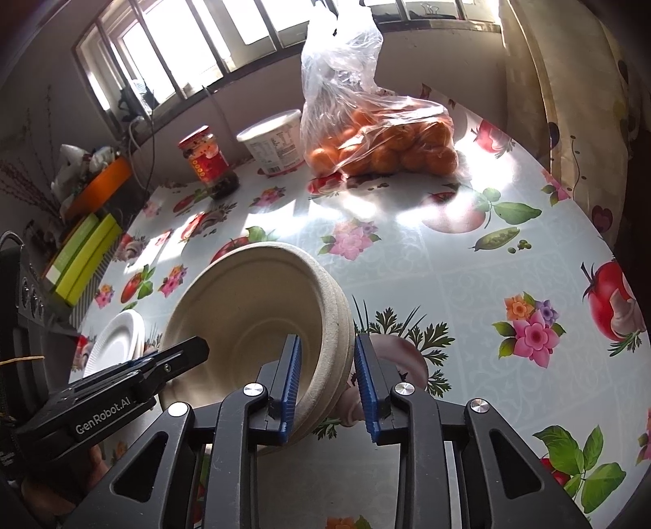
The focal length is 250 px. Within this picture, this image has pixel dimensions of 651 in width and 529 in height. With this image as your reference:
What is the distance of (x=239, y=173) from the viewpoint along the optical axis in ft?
1.590

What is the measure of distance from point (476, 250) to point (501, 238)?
30 mm

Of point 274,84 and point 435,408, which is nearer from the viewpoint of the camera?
point 435,408

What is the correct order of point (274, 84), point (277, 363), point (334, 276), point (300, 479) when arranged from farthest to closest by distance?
1. point (274, 84)
2. point (334, 276)
3. point (300, 479)
4. point (277, 363)

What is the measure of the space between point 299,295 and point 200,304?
0.077 m

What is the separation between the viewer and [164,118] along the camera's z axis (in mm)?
476

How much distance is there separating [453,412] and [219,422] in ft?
0.245

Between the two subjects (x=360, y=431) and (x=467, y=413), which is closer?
(x=467, y=413)

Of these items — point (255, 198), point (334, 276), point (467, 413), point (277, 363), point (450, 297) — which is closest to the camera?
point (467, 413)

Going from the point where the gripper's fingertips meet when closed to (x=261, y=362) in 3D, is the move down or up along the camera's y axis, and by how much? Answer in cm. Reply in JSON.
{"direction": "down", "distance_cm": 2.4}

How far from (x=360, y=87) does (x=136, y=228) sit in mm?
549

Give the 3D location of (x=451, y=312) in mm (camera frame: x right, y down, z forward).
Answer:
(88, 24, 156)

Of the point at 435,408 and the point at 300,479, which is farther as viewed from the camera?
the point at 300,479

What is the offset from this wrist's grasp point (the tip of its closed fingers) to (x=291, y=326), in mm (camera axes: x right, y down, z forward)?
(-24, -2, 41)

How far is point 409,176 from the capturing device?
0.274 metres

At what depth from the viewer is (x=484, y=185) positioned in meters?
0.224

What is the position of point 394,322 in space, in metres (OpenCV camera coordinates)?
(0.048, 0.032, 0.167)

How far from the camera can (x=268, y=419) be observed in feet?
0.224

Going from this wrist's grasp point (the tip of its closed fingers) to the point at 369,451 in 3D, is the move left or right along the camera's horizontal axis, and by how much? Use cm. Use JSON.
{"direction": "right", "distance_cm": 2.5}

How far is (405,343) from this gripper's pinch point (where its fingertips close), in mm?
59

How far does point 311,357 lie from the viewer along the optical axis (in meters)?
0.153

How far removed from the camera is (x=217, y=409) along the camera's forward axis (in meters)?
0.072

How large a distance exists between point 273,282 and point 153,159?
27.33 inches

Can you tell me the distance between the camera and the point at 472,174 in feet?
0.793

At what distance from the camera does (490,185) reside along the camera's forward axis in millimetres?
220

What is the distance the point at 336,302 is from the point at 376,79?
518mm

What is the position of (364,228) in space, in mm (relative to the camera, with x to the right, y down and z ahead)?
(38, -47, 238)
